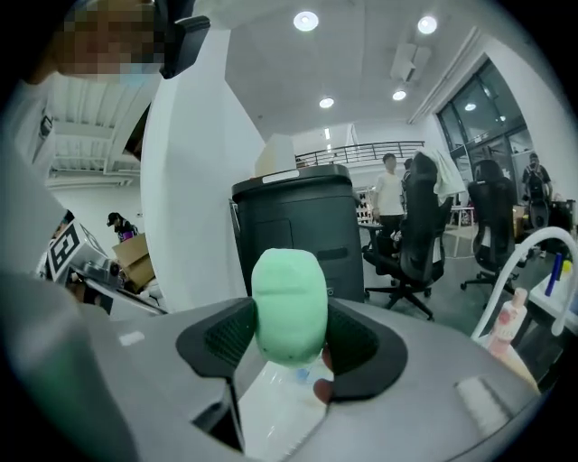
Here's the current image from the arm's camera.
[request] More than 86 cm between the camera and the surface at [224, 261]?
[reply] no
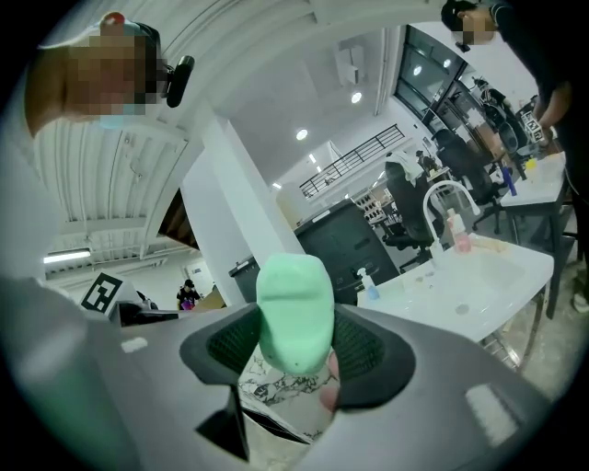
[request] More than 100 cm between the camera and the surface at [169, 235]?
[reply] yes
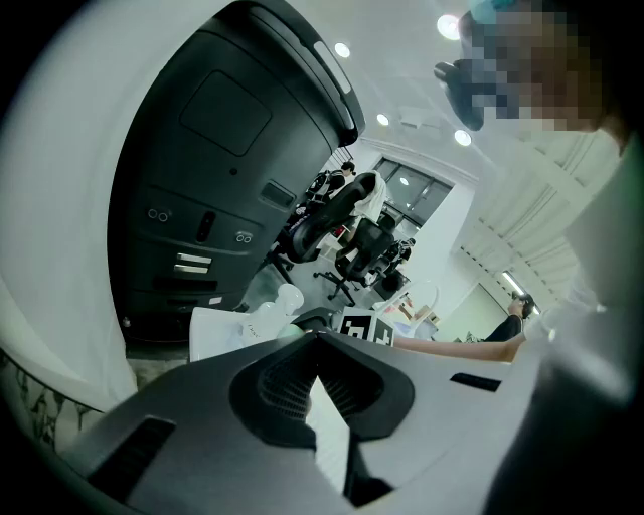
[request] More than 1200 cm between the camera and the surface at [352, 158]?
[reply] no
